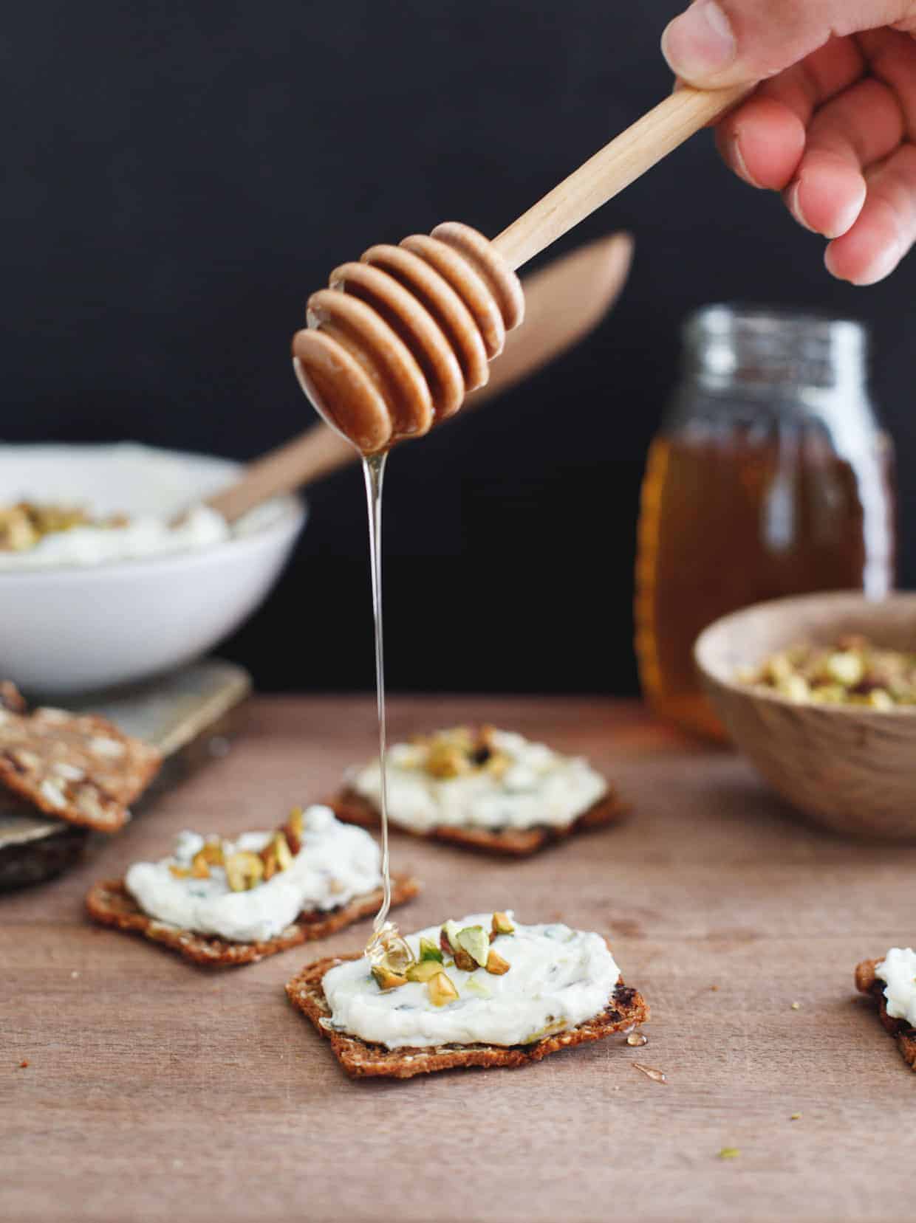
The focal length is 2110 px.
Query: closer one? the wooden spoon handle located at <527, 351> / the cracker with ricotta spread located at <468, 999>
Format: JSON
Result: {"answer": "cracker with ricotta spread"}
Query: Check which of the wooden honey dipper located at <458, 295> and the glass honey jar located at <756, 486> is farther from the camera. Format: JSON
Result: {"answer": "glass honey jar"}
Query: Compute the real length of the cracker with ricotta spread located at <468, 999>. Give it in centimeters. Format: JSON
Result: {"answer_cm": 7.0}
Query: Grasp planning: width of the glass honey jar located at <756, 486>? Give it in centimeters. Format: JSON
Result: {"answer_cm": 7.0}
Query: What is the longest measurement of the seeded cracker located at <450, 1053>? Give it in centimeters. Format: JSON
Result: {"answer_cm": 6.7}
Query: Can you estimate how long the glass honey jar located at <756, 486> is? Give it in centimeters. Format: JSON
Result: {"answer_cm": 11.7}
